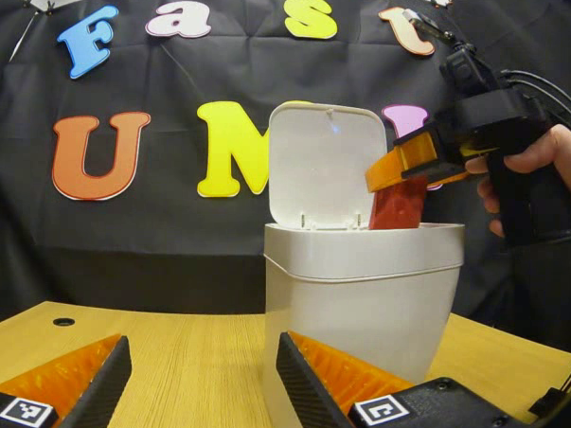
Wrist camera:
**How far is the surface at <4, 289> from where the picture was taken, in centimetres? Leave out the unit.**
58.3

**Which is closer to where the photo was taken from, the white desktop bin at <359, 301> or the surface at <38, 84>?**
white desktop bin at <359, 301>

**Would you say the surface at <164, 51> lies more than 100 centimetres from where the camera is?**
No

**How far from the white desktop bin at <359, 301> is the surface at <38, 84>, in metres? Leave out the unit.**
1.053

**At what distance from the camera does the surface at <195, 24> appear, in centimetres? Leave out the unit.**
75.9

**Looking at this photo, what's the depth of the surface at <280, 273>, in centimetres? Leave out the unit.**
28.2

